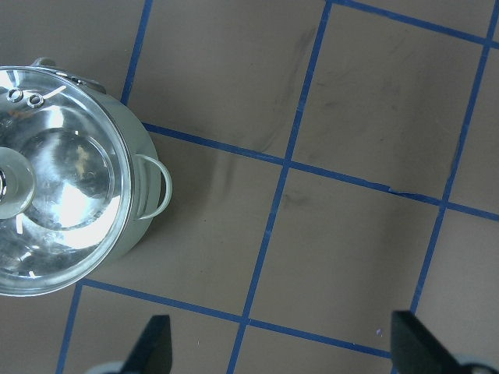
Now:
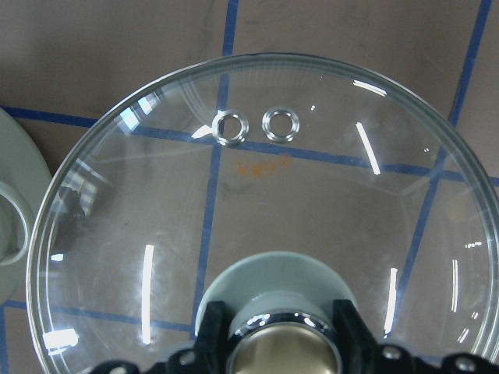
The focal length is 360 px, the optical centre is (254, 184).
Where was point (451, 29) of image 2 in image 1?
[453, 104]
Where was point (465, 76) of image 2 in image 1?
[462, 136]
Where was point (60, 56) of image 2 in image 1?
[183, 90]
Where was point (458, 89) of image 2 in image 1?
[457, 145]
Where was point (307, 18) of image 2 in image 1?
[358, 86]
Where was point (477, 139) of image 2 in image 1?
[471, 181]
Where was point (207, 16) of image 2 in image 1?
[292, 77]
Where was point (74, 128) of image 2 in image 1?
[181, 142]
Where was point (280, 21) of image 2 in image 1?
[340, 86]
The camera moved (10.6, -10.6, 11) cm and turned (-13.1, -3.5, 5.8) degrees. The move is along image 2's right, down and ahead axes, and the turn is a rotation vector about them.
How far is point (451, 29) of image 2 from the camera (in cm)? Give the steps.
Match in image 1: (453, 104)
Lens distortion: small
Without the rotation = (453, 104) rotated by (13.1, 3.5, -5.8) degrees = (488, -18)
Shift in y = -18 - 29 = -47 px
Pixels from centre = -18 - 184 = -202 px
Depth = (focal length × move down - pixels from centre × move ahead) / shift = (360 × (-10.6) - (-202) × 11) / (-47) = (-3816 - (-2222)) / (-47) = -1594 / (-47) = 33.9 cm
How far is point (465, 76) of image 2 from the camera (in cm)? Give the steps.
Match in image 1: (462, 136)
Lens distortion: small
Without the rotation = (462, 136) rotated by (13.1, 3.5, -5.8) degrees = (497, 19)
Shift in y = 19 - 76 = -57 px
Pixels from centre = 19 - 184 = -165 px
Depth = (focal length × move down - pixels from centre × move ahead) / shift = (360 × (-10.6) - (-165) × 11) / (-57) = (-3816 - (-1815)) / (-57) = -2001 / (-57) = 35.1 cm
